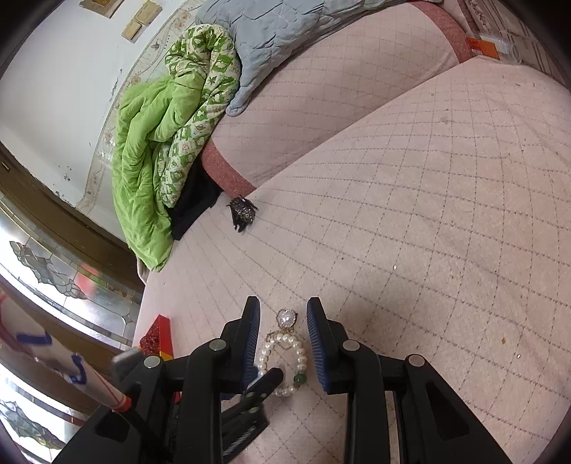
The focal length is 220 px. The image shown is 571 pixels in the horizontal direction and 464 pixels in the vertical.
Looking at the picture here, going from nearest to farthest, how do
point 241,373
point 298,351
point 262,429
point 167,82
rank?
1. point 241,373
2. point 262,429
3. point 298,351
4. point 167,82

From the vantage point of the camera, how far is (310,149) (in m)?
0.454

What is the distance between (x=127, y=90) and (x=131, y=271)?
955mm

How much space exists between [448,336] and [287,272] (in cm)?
20.6

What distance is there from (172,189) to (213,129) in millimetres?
220

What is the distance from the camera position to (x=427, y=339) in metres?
0.135

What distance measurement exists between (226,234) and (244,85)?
0.341 meters

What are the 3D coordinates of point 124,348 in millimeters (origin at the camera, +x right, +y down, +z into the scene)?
(-814, 527, 826)

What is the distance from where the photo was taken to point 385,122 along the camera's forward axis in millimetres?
305

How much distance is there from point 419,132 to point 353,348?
31.5cm

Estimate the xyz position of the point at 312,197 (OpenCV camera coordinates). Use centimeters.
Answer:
(4.8, -7.6, 33.1)

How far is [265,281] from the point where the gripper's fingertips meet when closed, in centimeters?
17.9

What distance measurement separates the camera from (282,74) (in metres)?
0.363

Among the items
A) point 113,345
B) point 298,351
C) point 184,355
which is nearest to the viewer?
point 298,351

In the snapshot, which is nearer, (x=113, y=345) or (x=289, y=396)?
(x=289, y=396)

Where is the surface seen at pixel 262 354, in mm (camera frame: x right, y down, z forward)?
(-24, 130, 241)

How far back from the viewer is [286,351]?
0.223 metres

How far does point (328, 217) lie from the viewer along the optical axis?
287mm

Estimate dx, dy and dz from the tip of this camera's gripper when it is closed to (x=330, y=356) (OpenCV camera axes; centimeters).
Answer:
(1.6, 0.2, -6.1)

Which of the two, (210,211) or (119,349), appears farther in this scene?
(119,349)

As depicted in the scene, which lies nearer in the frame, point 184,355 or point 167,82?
point 184,355

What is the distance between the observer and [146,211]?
61.3 cm

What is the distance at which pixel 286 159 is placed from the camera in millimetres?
478

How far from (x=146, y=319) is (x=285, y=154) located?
25.94 inches

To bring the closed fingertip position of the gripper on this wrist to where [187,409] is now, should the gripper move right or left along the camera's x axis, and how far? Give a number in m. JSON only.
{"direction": "left", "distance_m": 0.028}

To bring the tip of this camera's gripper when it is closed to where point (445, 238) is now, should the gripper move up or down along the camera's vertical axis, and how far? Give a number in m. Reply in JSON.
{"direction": "up", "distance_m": 0.044}

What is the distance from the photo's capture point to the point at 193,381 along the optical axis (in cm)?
5.7
